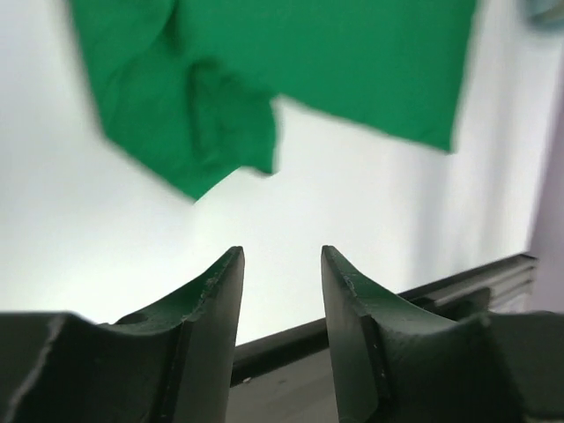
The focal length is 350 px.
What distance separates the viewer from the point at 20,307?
20.2cm

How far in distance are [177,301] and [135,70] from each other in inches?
6.61

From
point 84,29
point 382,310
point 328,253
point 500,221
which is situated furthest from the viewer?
point 500,221

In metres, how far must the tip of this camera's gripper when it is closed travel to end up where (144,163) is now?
0.122

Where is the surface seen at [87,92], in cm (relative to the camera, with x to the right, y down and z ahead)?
(-11.1, -6.7, 19.6)

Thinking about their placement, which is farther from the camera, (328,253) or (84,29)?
(84,29)

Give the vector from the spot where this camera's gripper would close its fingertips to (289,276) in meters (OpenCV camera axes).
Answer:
(0.009, 0.044, 0.170)

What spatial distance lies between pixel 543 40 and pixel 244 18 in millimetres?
521

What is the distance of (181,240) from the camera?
0.251m

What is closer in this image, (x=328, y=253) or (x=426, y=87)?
(x=328, y=253)

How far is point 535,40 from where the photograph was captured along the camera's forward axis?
50.2cm

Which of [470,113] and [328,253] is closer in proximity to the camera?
[328,253]

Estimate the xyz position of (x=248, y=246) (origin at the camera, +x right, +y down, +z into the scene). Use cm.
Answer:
(-2.8, 3.0, 28.5)

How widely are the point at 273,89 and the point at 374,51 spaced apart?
0.118 m

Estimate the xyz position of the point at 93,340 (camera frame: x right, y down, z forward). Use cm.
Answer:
(-2.2, 1.5, 4.0)

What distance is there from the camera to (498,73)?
1.510 ft

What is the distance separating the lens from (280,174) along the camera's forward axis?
0.288 m

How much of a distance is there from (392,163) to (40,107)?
1.022 ft

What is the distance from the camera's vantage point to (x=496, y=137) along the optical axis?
19.63 inches

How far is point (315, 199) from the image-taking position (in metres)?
0.317

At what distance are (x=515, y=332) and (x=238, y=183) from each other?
0.243 meters

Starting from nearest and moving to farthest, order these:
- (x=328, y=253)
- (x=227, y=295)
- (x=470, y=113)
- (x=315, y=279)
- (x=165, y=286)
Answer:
(x=227, y=295), (x=328, y=253), (x=165, y=286), (x=315, y=279), (x=470, y=113)

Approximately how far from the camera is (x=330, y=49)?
0.284 m

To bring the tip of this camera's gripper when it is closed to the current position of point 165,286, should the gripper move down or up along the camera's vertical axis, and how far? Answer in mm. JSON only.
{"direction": "down", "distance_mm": 39}

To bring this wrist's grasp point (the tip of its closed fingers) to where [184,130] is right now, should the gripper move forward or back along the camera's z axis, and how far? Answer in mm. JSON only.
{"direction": "forward", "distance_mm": 78}

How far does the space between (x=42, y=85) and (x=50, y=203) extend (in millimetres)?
64

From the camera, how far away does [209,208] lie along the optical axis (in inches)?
10.14
